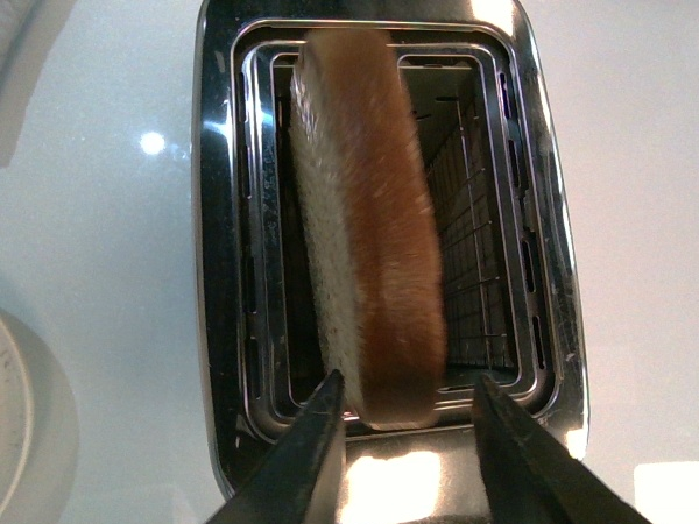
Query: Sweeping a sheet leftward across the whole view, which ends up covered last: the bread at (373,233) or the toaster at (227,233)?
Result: the toaster
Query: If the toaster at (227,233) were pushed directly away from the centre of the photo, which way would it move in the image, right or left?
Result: left
